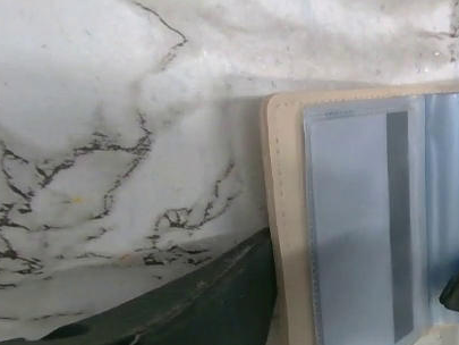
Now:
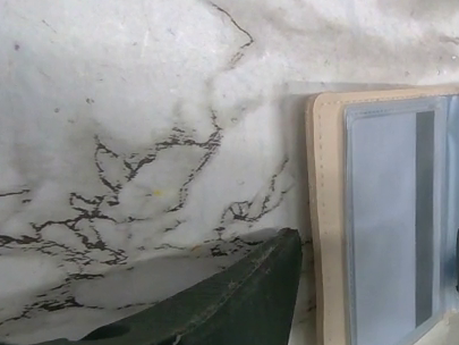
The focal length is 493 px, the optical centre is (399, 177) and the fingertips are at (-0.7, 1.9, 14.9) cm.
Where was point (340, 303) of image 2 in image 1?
[305, 318]
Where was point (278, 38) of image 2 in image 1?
[217, 37]
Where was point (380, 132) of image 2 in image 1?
[344, 134]
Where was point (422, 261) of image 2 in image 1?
[398, 272]
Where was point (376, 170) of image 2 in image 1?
[342, 175]
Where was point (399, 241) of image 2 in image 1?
[371, 250]
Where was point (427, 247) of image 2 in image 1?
[405, 257]
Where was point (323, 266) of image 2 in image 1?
[285, 276]
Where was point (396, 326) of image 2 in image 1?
[371, 342]
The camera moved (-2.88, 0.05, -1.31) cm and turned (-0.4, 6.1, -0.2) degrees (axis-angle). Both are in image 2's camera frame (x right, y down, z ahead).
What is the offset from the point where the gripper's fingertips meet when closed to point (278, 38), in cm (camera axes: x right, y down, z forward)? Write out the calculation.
Match in image 1: (217, 37)
Lens distortion: small
Without the rotation = (217, 37) rotated by (0.4, -6.1, 0.2) degrees = (155, 26)
Disparity in x = 155 - 278 = -123 px
Pixels from centre = 155 - 399 = -244 px
Depth = (focal length · move right - pixels from centre · move ahead) / disparity = (493 · (-2.88) - (-244) · (-1.31)) / (-123) = (-1419.84 - 319.64) / (-123) = -1739.48 / (-123) = 14.1 cm
Right of the camera = (x - centre x) · depth / focal length = (278 - 399) · 14.1 / 493 = -3.5 cm
Down from the camera = (y - centre y) · depth / focal length = (38 - 177) · 14.1 / 493 = -4.0 cm
From the fingertips = (right, down, depth) - fingertips = (-3.5, -4.0, 14.1) - (-0.7, 1.9, 14.9) = (-2.8, -5.9, -0.8) cm
Is that point where the fingertips would close? no
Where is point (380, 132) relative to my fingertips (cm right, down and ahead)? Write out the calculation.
Match in image 1: (344, 134)
Lens distortion: small
Without the rotation = (344, 134) rotated by (0.4, -6.1, 0.2) degrees = (290, 129)
Disparity in x = 290 - 380 = -90 px
Pixels from centre = 290 - 399 = -109 px
Depth = (focal length · move right - pixels from centre · move ahead) / disparity = (493 · (-2.88) - (-109) · (-1.31)) / (-90) = (-1419.84 - 142.79) / (-90) = -1562.63 / (-90) = 17.4 cm
Right of the camera = (x - centre x) · depth / focal length = (380 - 399) · 17.4 / 493 = -0.7 cm
Down from the camera = (y - centre y) · depth / focal length = (132 - 177) · 17.4 / 493 = -1.6 cm
From the fingertips = (right, down, depth) - fingertips = (-0.7, -1.6, 17.4) - (-0.7, 1.9, 14.9) = (0.0, -3.5, 2.5) cm
Is that point where the fingertips would close? no
